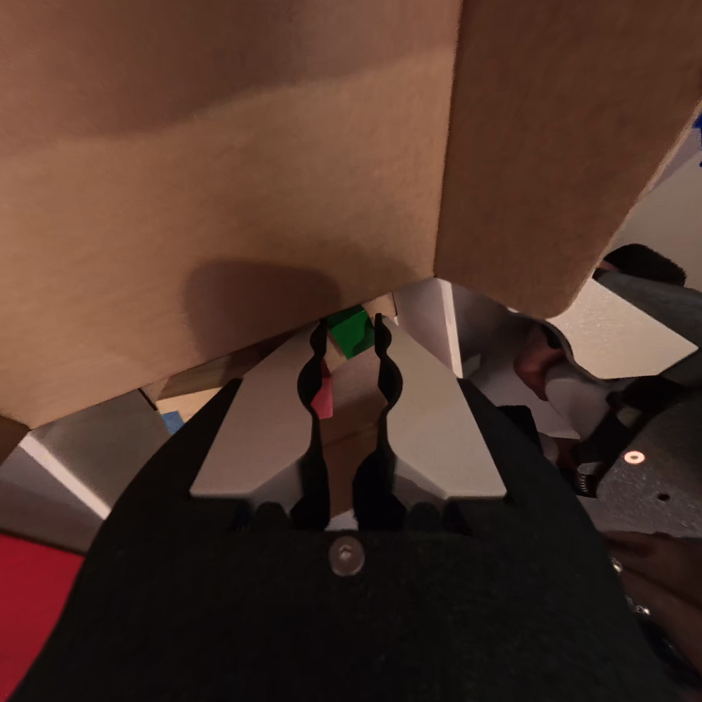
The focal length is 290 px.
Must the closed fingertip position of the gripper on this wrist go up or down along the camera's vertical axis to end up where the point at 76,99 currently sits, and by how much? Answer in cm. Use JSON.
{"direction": "up", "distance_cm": 2.6}

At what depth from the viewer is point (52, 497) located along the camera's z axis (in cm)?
16.4

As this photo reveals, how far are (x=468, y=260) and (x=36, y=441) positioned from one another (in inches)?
5.89

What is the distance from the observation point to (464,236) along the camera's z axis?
3.31 inches

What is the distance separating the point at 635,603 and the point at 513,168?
46.4 centimetres

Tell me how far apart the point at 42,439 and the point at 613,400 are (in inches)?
8.17

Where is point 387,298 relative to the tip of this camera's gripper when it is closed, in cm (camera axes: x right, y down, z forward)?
(2.0, -1.5, 1.3)

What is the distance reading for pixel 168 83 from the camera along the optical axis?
4.9 cm

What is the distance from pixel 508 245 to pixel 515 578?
0.224 ft

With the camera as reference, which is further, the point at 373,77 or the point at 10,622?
the point at 10,622

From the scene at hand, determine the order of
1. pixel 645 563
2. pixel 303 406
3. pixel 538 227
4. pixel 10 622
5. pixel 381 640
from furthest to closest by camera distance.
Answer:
pixel 645 563
pixel 10 622
pixel 303 406
pixel 538 227
pixel 381 640

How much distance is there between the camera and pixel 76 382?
87 millimetres

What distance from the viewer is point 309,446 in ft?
0.239

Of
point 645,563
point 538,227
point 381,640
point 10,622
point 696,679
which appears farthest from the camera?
point 645,563

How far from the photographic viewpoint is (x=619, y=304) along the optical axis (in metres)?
0.095

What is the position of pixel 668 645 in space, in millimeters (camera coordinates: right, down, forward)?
(305, 283, 283)

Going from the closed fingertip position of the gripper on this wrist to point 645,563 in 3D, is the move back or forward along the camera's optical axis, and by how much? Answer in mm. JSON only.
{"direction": "forward", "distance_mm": 168}

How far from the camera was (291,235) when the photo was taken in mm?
78

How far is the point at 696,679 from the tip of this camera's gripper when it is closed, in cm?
45.4

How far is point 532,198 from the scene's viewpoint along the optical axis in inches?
2.41

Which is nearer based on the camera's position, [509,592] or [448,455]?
[509,592]

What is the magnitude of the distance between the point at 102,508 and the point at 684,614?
0.496 m

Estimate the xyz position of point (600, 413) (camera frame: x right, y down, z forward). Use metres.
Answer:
(0.110, 0.027, 0.129)

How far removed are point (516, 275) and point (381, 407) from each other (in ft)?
0.452

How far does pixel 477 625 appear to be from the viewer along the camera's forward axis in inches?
1.67

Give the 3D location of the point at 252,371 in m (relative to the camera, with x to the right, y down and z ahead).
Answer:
(-0.033, 0.007, 0.099)

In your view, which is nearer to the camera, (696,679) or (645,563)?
(696,679)
